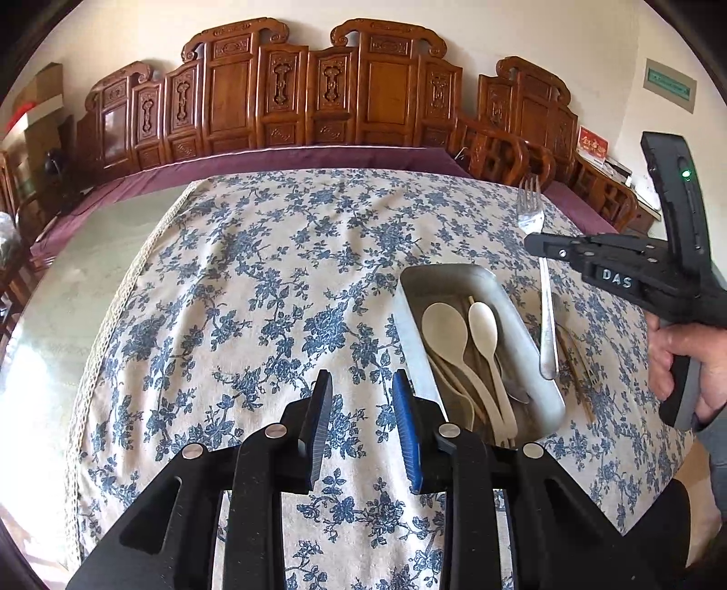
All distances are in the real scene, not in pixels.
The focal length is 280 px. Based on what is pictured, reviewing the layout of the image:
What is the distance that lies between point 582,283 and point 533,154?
0.626m

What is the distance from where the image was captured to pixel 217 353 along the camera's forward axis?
0.268m

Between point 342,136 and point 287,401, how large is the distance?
3.901 ft

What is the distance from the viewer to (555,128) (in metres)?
1.042

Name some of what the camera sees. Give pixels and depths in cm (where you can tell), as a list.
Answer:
- metal tray (410, 335): 25.5 cm
- floral tablecloth (254, 289): 33.2 cm
- metal fork (547, 327)

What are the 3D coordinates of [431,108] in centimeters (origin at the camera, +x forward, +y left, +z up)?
(101.5, -31.5, 92.5)

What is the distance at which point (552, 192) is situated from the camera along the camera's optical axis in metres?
0.982

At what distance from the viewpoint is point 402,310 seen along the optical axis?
27.3cm

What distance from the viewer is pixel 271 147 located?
1057 millimetres

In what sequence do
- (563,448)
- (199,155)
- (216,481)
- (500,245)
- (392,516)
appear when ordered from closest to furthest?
(216,481)
(392,516)
(563,448)
(500,245)
(199,155)

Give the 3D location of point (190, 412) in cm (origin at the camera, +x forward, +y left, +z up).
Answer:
(22.1, 16.8, -10.1)

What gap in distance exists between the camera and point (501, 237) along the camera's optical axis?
46.6cm

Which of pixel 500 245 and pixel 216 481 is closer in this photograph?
pixel 216 481

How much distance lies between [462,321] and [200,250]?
0.385 meters

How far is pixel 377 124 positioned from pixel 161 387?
1.253 meters

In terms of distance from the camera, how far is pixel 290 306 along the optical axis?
31.9cm

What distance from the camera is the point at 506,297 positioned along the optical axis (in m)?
0.284

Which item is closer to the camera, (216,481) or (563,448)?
(216,481)
